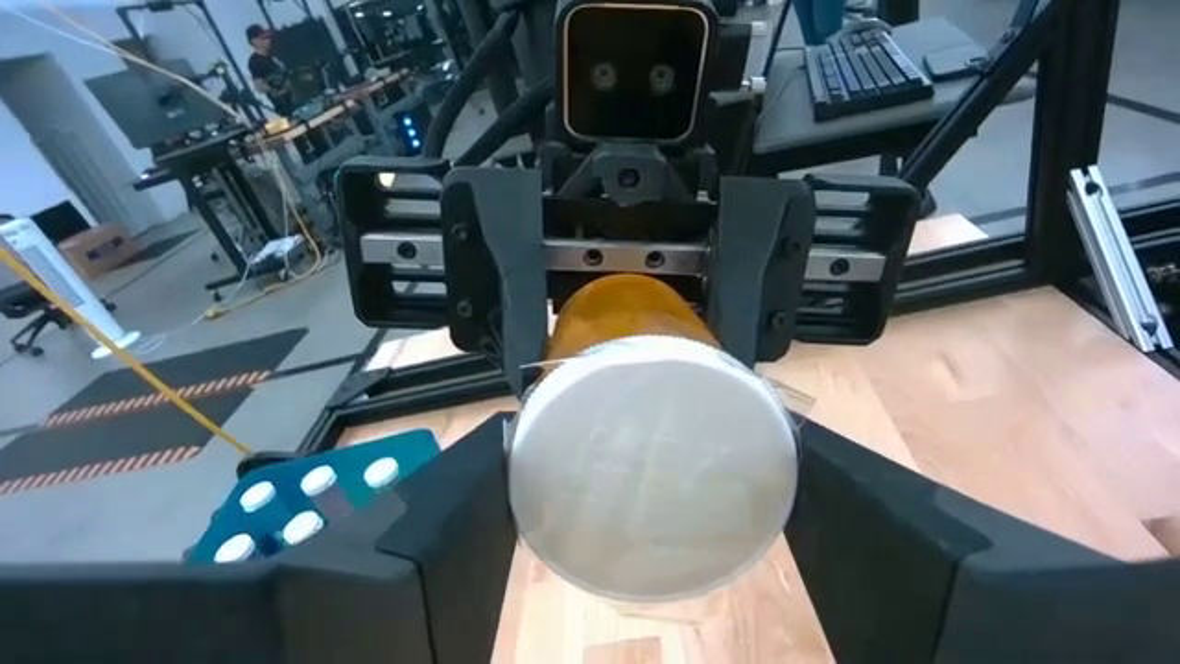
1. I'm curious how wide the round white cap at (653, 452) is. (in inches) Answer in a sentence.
The round white cap at (653, 452) is roughly 1.7 in across.
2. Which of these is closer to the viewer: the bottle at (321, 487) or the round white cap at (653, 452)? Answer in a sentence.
Comparing the bottle at (321, 487) and the round white cap at (653, 452), the smaller distance from the camera belongs to the round white cap.
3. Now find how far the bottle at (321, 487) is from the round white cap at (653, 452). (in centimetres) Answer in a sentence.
From the round white cap at (653, 452) to the bottle at (321, 487) it is 46.7 cm.
